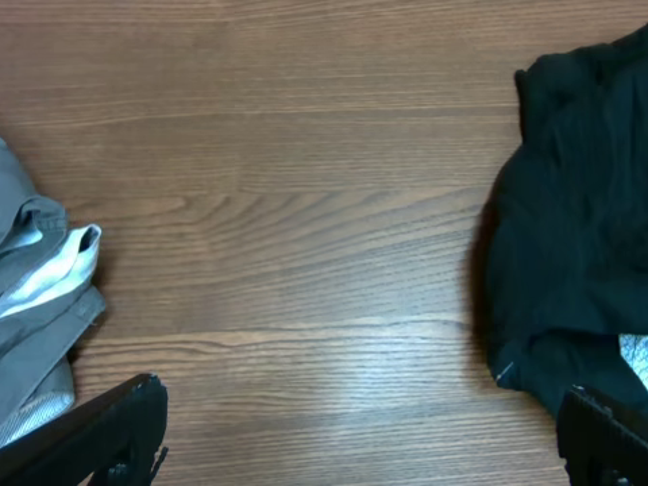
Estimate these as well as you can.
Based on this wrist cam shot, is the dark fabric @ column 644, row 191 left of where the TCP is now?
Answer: No
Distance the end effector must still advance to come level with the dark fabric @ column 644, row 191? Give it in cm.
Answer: About 31.9 centimetres.
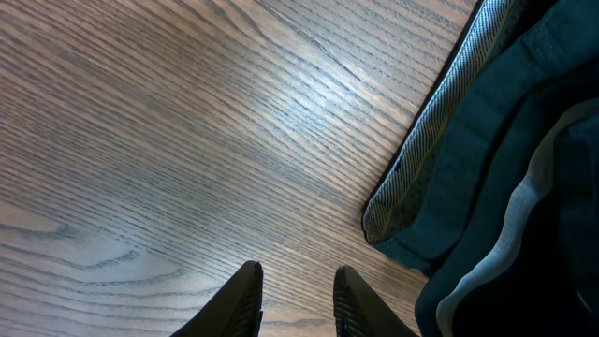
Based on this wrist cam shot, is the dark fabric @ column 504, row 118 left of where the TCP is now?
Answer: No
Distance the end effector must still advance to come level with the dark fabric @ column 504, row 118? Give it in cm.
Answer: About 13.6 centimetres.
